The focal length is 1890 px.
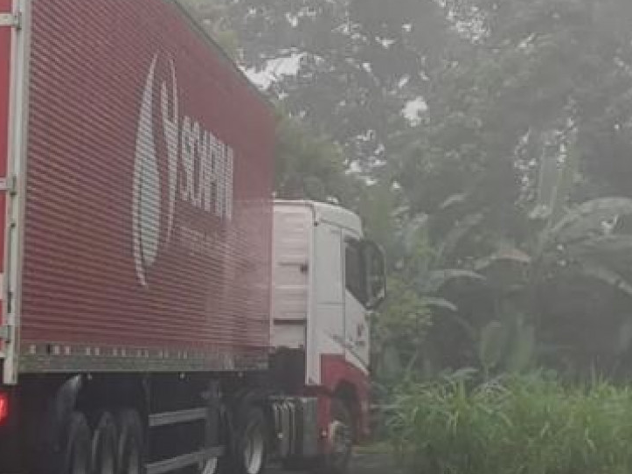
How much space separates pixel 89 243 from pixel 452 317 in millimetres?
18641

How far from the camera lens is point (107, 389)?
1306 centimetres

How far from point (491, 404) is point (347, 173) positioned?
14381 mm

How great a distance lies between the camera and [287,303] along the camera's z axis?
20.6 m

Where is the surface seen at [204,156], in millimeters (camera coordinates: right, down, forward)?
(-953, -684, 16119)

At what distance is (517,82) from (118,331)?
820 inches

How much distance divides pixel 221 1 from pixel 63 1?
32767mm

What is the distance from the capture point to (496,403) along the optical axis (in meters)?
20.0

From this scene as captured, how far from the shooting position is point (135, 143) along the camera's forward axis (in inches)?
531

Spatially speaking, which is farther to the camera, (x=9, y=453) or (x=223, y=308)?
(x=223, y=308)

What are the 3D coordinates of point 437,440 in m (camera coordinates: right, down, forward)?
(1.23, 2.07, 19.38)

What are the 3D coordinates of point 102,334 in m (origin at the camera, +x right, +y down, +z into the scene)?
(-1.42, 0.65, 12.54)

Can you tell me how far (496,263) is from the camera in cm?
3025

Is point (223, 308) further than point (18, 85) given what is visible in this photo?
Yes

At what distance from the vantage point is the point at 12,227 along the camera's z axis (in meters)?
10.6

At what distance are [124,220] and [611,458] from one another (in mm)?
8100

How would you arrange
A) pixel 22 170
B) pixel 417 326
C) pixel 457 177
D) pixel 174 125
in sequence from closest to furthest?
1. pixel 22 170
2. pixel 174 125
3. pixel 417 326
4. pixel 457 177

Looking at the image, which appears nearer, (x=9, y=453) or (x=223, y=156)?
(x=9, y=453)

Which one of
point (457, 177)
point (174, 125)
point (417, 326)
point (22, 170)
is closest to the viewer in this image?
point (22, 170)

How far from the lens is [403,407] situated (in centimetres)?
2069

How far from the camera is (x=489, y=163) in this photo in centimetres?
3296

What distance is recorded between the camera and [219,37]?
32.7 metres

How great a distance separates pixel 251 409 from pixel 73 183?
7999 mm
